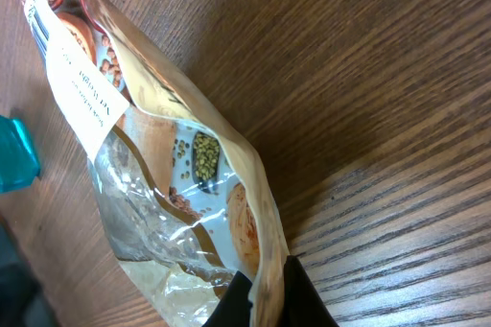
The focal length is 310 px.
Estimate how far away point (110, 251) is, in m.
0.26
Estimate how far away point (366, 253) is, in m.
0.12
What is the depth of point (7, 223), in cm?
43.1
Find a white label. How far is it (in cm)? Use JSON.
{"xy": [91, 103], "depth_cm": 9.6}
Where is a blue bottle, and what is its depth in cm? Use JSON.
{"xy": [4, 163], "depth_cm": 27.7}
